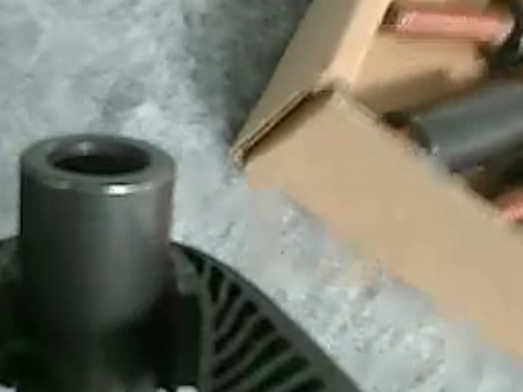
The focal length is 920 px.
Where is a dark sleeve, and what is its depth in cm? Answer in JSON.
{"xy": [99, 216], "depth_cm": 10.7}
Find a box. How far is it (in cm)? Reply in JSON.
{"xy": [425, 216], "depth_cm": 17.3}
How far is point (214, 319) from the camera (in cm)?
10.8
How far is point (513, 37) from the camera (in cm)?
22.1
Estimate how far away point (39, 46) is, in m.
0.19
